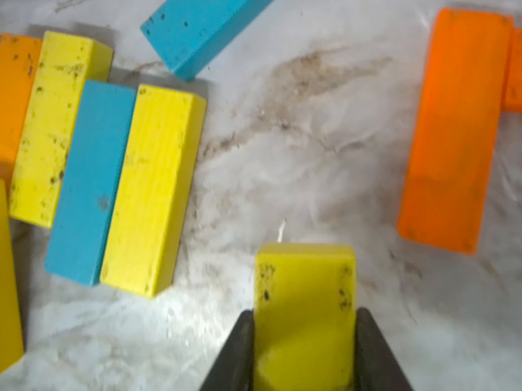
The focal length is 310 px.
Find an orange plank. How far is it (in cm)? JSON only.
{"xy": [468, 51], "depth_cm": 12.2}
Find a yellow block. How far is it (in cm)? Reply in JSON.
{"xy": [304, 275], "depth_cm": 8.4}
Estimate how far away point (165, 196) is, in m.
0.14
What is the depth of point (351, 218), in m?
0.14
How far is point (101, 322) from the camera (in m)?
0.16
